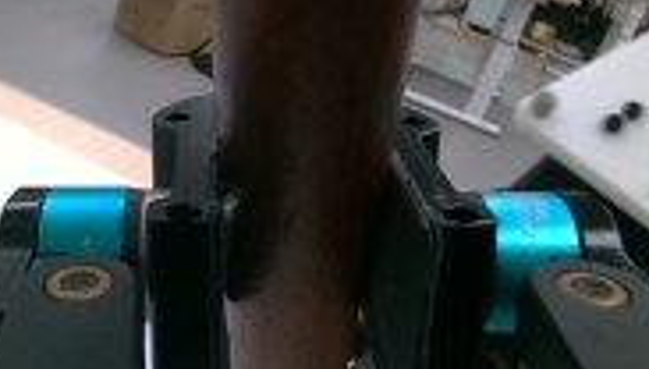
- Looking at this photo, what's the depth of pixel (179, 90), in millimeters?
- 2660 millimeters.
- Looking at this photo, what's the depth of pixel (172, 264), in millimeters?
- 80 millimeters.
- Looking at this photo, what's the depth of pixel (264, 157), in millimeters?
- 84 millimeters.
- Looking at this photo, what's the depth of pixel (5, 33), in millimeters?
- 2532 millimeters.
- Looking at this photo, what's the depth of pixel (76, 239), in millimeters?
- 83 millimeters.
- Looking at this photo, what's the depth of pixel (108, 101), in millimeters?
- 2360 millimeters.
